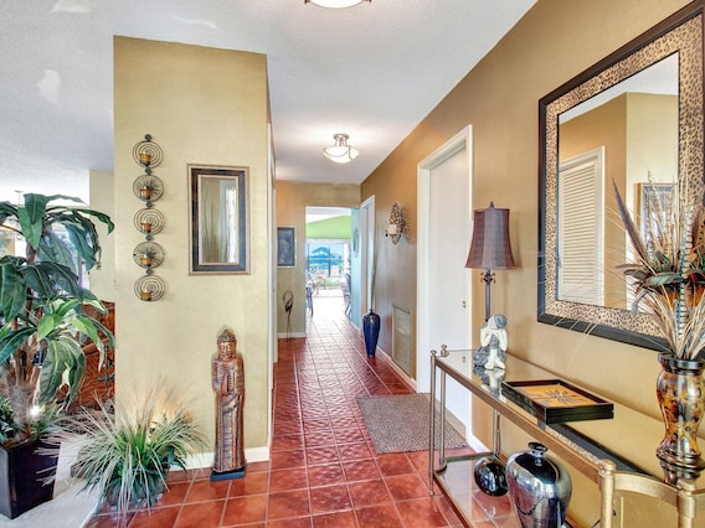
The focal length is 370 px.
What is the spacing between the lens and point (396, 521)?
1.90 m

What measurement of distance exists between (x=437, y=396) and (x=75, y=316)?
110 inches

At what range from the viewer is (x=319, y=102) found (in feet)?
10.6

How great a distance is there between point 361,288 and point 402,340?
2602 millimetres

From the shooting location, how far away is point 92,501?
211 cm

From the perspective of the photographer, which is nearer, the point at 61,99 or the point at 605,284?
the point at 605,284

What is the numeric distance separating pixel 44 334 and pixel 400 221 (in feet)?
10.7

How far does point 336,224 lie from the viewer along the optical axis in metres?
13.7

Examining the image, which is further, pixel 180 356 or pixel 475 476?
pixel 180 356

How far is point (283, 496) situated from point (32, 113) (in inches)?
161

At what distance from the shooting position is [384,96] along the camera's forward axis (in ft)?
10.2

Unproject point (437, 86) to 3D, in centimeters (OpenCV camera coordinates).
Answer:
(67, -140, 289)

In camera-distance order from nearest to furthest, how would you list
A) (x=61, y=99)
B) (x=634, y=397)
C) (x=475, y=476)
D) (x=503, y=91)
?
(x=634, y=397)
(x=475, y=476)
(x=503, y=91)
(x=61, y=99)

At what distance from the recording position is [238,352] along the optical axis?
2464mm

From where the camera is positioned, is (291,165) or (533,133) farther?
(291,165)

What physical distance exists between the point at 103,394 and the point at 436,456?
311 cm

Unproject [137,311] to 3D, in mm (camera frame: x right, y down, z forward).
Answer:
(-1341, 298, 2368)

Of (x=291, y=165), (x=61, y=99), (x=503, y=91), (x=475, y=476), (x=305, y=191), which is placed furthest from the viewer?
(x=305, y=191)

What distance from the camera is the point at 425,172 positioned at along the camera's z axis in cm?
366

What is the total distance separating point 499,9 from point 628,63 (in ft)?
2.98

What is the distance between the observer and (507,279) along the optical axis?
223 centimetres

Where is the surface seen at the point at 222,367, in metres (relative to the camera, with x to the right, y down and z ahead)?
(-0.78, 0.63, 2.28)

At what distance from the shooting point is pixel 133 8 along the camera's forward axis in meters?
2.05
